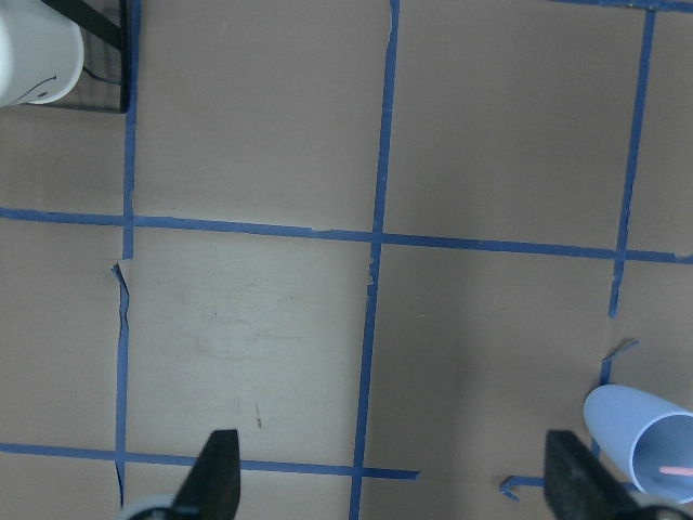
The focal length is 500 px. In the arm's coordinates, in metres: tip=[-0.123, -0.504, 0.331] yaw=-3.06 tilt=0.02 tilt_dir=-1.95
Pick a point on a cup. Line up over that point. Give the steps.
Cup: at (663, 430)
Where the gripper would land: (359, 291)
Offset right in the picture ≈ 0.281 m
Offset up in the picture ≈ -0.127 m
Picture right, in the arm's axes = (cos(yaw), sin(yaw)) = (cos(-3.06), sin(-3.06)) = (-0.997, -0.082)
Picture up, in the arm's axes = (-sin(yaw), cos(yaw)) = (0.082, -0.997)
Move = offset right × picture right + offset up × picture up = 0.281 × (-0.997, -0.082) + (-0.127) × (0.082, -0.997) = (-0.291, 0.104) m
Goal = tip + move = (-0.123, -0.504) + (-0.291, 0.104) = (-0.414, -0.400) m
Length of the move = √((-0.291)² + 0.104²) = 0.309 m
Lined up already (within 0.02 m)? 0.309 ≥ 0.02, so no
